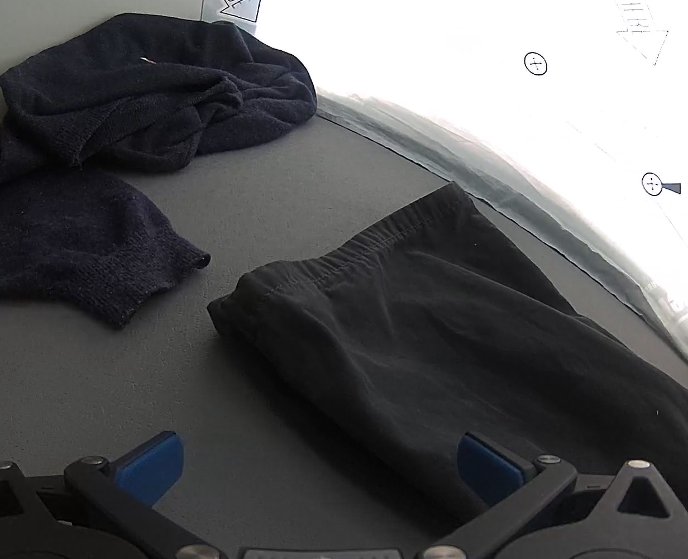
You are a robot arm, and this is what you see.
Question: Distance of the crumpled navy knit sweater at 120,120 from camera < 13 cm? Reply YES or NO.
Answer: NO

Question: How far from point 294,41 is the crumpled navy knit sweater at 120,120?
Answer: As the crow flies, the crumpled navy knit sweater at 120,120 to point 294,41 is 30.5 cm.

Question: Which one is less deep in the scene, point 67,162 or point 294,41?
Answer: Looking at point 67,162 and point 294,41, the camera sits closer to point 67,162.

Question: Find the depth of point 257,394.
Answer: The camera's distance to point 257,394 comes out to 19.6 cm.

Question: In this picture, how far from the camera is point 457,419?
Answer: The photo places point 457,419 at a depth of 20.3 cm.

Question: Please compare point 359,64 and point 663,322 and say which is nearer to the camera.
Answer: Between point 359,64 and point 663,322, the one closer to the camera is point 663,322.

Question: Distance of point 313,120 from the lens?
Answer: The photo places point 313,120 at a depth of 51.5 cm.

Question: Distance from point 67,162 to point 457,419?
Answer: The Euclidean distance from point 457,419 to point 67,162 measures 31.9 cm.

